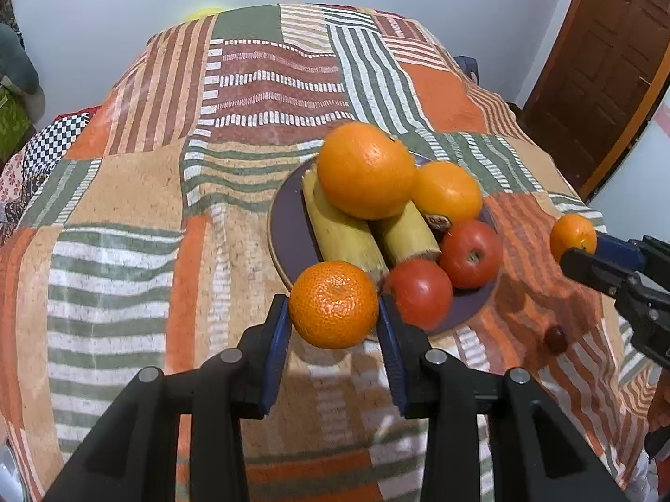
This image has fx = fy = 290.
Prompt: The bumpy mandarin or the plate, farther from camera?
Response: The plate

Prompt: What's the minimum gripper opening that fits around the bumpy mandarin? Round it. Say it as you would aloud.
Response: Three centimetres

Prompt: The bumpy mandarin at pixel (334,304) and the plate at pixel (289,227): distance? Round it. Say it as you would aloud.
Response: Twelve centimetres

